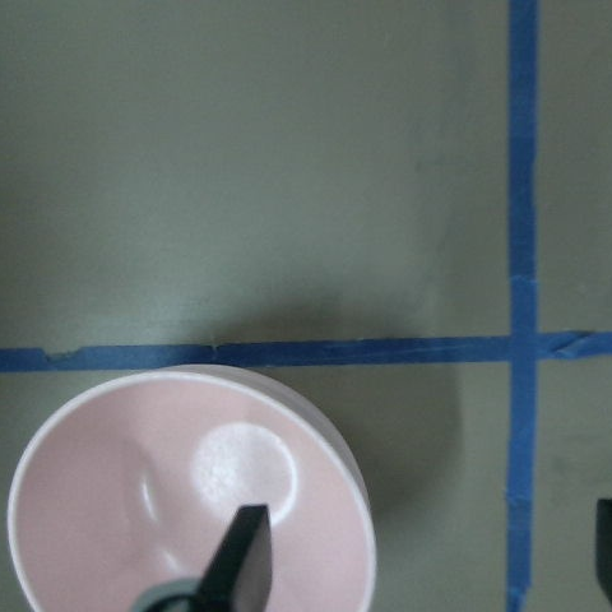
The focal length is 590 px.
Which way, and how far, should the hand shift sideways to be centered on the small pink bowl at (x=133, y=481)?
left 11.3 centimetres
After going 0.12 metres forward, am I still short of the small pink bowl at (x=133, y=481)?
nope
